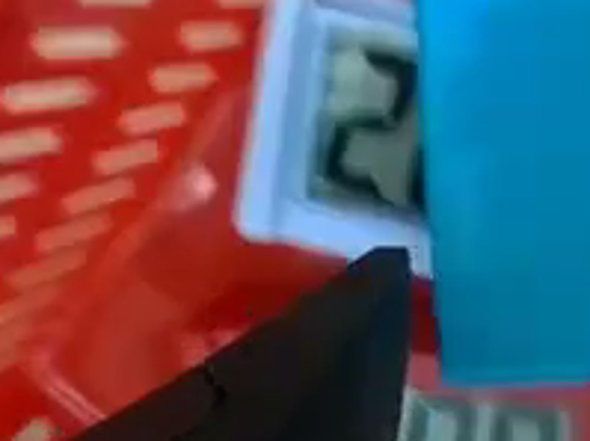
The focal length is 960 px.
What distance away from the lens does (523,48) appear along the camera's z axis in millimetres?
99

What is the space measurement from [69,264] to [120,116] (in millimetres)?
32

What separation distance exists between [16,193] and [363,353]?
0.05 metres

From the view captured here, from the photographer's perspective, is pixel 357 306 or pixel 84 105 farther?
pixel 84 105

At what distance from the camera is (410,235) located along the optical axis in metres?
0.12

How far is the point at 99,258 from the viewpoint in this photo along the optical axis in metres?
0.15

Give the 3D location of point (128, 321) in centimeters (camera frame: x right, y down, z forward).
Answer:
(-2.4, 1.5, 15.7)

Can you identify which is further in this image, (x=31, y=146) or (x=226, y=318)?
(x=226, y=318)

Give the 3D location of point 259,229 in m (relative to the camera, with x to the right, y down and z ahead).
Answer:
(-0.004, 0.001, 0.126)

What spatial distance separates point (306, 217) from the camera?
12.5 cm

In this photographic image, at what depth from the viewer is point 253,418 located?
0.07m

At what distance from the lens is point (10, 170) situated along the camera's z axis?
0.11 metres

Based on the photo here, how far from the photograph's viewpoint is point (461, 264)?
104 millimetres

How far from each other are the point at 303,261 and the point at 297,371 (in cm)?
7.0

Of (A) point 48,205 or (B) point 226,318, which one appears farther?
(B) point 226,318

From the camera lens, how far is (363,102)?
12.2 centimetres

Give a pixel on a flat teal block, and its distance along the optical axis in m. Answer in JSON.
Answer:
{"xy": [576, 90], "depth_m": 0.098}
